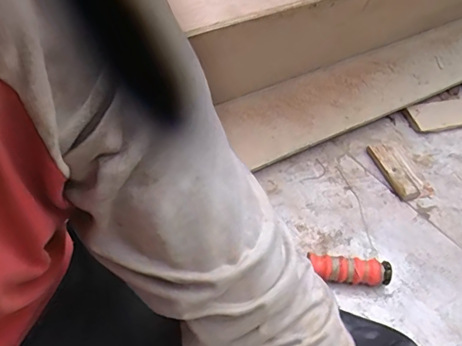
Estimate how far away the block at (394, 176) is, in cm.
72.3
